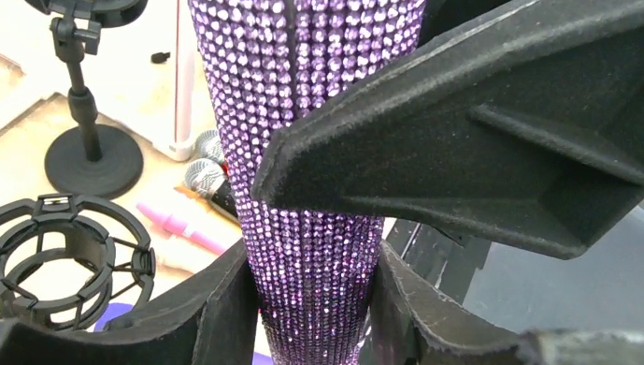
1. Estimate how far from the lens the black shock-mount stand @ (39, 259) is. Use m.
Approximately 0.227 meters.
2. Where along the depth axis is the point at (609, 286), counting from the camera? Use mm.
Its depth is about 734 millimeters.
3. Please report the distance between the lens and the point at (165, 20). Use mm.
677 millimeters or so.
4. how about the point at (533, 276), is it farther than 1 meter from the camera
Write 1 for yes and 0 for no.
0
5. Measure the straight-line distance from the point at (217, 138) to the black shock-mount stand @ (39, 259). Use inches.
About 13.6 inches apart.
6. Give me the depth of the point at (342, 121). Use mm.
62 millimeters or so.
